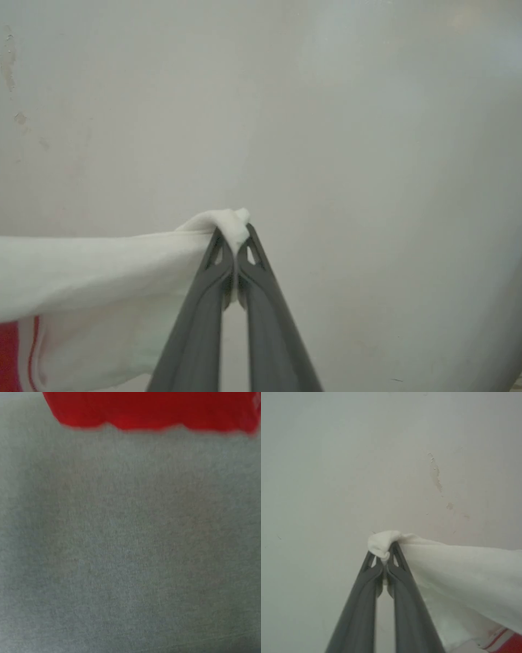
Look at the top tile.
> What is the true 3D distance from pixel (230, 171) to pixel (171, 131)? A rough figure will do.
Around 11 cm, point to point.
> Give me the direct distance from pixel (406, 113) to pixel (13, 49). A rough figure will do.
Around 60 cm.
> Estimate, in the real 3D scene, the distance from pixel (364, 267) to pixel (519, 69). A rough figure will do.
I'd say 40 cm.
